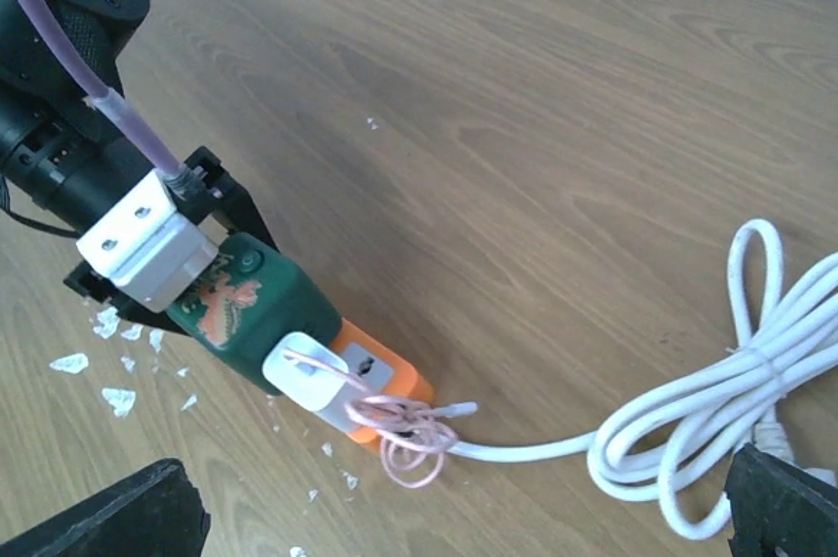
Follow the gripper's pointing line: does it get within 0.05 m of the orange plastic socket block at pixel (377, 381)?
No
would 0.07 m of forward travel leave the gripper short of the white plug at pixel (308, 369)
Yes
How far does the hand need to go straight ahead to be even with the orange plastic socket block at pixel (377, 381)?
Approximately 0.168 m
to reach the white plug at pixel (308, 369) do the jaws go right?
No
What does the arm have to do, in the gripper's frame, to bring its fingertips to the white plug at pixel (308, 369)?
0.071 m to the left, then 0.073 m down, then 0.146 m forward
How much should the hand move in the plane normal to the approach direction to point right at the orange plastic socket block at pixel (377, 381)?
0.044 m to the left, then 0.094 m down
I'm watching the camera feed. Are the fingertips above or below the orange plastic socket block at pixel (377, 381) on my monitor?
Below
